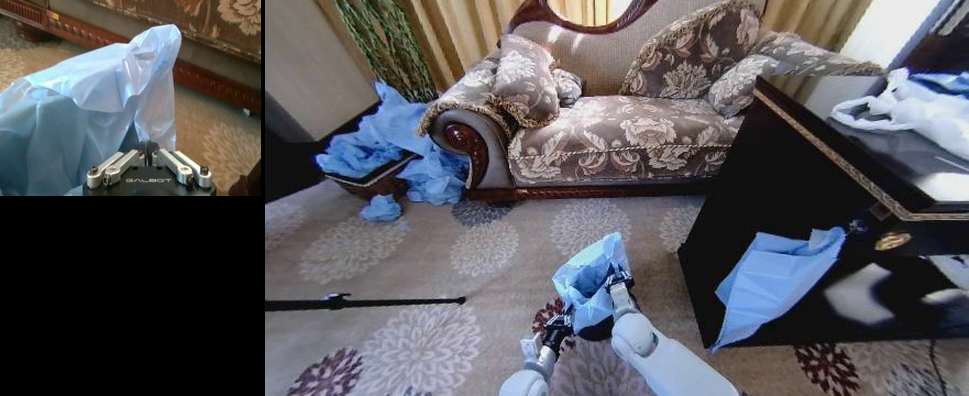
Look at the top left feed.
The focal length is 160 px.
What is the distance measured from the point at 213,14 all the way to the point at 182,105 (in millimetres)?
338

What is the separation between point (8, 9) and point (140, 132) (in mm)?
875

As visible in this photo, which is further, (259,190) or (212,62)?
(212,62)

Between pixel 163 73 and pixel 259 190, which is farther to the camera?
pixel 259 190

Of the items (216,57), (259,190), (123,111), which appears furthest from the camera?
(216,57)

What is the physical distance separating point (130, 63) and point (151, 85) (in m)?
0.04

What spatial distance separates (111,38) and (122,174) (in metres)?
0.67

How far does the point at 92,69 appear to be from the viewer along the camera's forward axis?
8.25 inches

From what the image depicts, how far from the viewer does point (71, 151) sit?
0.735ft

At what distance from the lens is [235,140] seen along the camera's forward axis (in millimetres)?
707

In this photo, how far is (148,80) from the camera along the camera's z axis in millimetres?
216

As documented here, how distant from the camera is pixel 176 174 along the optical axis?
5.49 inches

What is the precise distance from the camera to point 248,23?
559mm

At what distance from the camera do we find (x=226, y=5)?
0.55 m

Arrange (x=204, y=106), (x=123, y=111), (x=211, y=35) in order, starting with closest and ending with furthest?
(x=123, y=111) → (x=211, y=35) → (x=204, y=106)

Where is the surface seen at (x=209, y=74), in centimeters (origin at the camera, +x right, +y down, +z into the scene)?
(35.9, -8.1, 74.0)

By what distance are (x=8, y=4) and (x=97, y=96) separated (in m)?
0.83

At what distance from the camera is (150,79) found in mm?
220

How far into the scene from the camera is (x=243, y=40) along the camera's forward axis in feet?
1.89

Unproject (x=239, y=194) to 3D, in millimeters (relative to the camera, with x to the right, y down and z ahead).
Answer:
(328, 217, 489)

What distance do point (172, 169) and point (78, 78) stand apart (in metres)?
0.13

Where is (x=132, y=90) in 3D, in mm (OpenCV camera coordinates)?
(3, -7, 206)

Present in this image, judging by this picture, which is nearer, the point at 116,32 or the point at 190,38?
the point at 190,38
